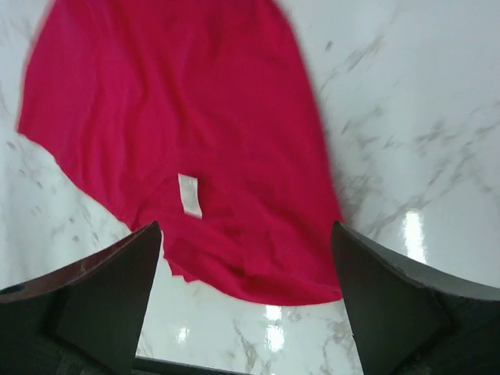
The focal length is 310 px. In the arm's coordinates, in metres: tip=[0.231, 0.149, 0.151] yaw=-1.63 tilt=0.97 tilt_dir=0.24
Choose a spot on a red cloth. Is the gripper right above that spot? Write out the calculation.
Red cloth: pixel (148, 91)
Spot straight below the gripper: (304, 217)
Error right in the image ≈ -0.178 m
Error up in the image ≈ 0.140 m
Image right, in the arm's axes = (cos(yaw), sin(yaw)) = (cos(-1.63), sin(-1.63)) = (-0.059, -0.998)
Image up, in the arm's axes = (-sin(yaw), cos(yaw)) = (0.998, -0.059)
Move = error right × image right + error up × image up = -0.178 × (-0.059, -0.998) + 0.140 × (0.998, -0.059) = (0.150, 0.169) m
Target = tip + move = (0.231, 0.149) + (0.150, 0.169) = (0.381, 0.318) m
Length of the move = √(0.150² + 0.169²) = 0.226 m
Lined up (within 0.02 m)? 0.226 ≥ 0.02, so no
